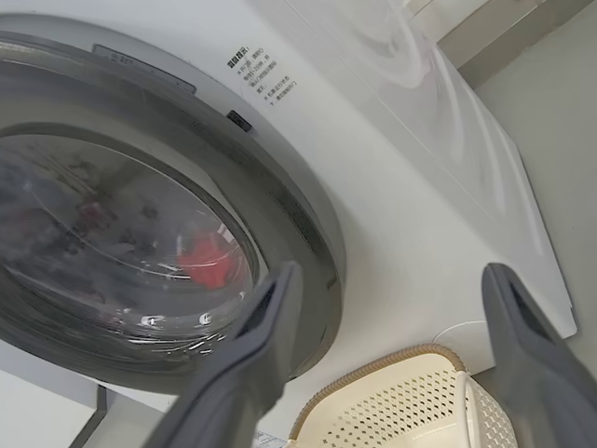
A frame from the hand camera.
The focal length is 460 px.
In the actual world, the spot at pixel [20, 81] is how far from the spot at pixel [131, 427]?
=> They're about 1461 mm apart.
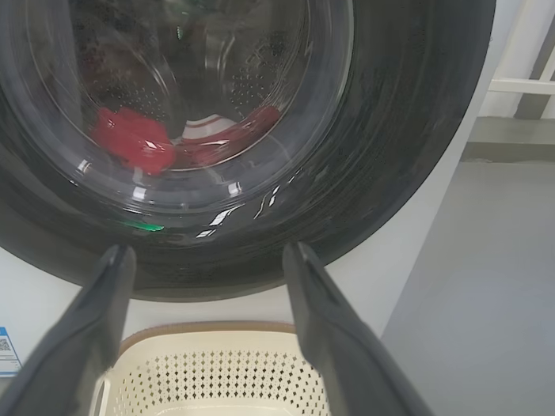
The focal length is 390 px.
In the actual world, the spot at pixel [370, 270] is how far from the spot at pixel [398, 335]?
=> They're about 285 mm apart.
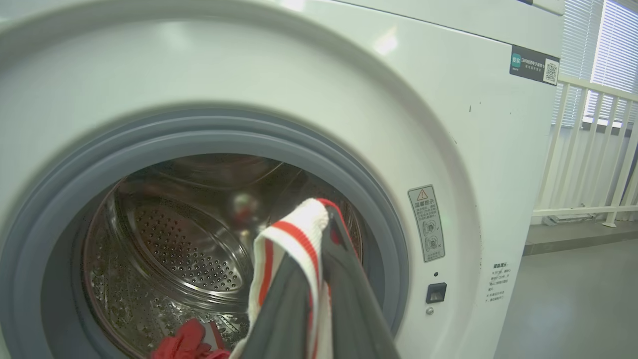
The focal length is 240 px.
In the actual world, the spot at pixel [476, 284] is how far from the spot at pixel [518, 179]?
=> They're about 101 mm apart.
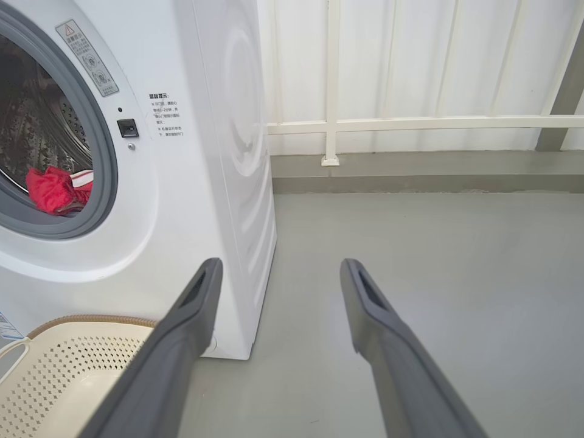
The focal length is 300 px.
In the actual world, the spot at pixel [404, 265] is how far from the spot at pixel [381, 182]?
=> They're about 451 mm apart.
